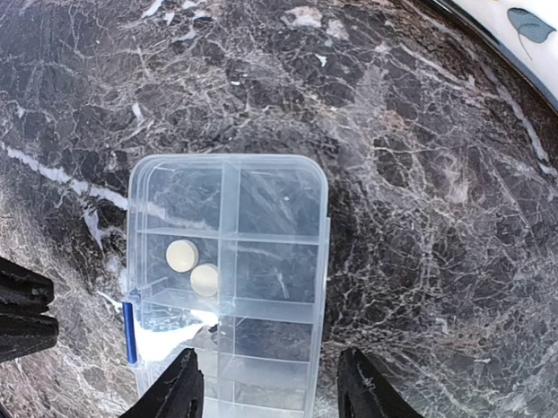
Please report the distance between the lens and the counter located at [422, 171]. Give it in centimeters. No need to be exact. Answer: 11 cm
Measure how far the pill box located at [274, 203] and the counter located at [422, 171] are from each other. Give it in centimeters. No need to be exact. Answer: 6 cm
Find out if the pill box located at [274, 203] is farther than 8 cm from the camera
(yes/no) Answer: yes
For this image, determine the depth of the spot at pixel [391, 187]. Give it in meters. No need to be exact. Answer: 0.11 m
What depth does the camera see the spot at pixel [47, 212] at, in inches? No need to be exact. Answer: 5 in
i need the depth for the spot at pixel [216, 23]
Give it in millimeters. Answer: 116 mm
